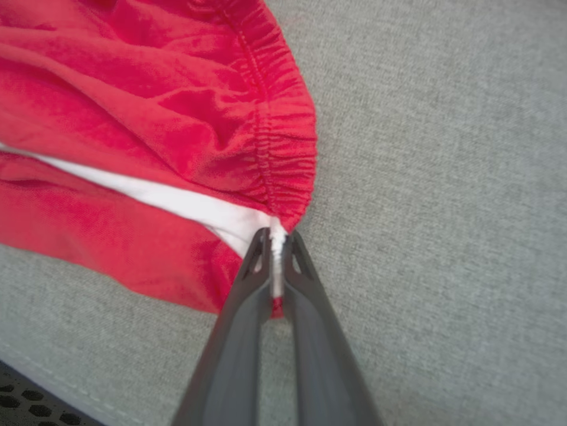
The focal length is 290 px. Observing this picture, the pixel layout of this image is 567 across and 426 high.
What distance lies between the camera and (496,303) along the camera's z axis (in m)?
0.097

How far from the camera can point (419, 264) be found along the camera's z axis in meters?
0.101

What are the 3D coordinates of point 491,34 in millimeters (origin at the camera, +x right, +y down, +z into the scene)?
(87, -75, 123)

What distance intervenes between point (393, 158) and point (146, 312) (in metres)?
0.107

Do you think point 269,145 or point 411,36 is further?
point 411,36

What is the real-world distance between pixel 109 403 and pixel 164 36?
0.477 ft

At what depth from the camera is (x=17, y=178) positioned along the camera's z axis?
11.0 cm

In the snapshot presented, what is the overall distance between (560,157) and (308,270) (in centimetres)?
10.4

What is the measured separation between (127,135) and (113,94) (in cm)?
1.6

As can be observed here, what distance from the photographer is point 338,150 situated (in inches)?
4.34

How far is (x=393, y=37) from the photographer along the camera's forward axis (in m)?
0.123

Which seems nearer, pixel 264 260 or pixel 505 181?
pixel 264 260

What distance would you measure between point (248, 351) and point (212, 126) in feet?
0.254

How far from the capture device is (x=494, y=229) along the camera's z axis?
102mm

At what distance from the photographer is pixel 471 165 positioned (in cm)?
10.8

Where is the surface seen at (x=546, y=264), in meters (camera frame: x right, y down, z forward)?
(0.087, 0.017, 0.099)

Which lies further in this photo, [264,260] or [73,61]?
[73,61]

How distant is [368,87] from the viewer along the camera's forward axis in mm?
116

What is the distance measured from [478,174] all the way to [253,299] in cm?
9.1

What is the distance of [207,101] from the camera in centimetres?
10.6

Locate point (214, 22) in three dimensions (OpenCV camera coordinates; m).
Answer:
(-0.029, -0.081, 0.120)
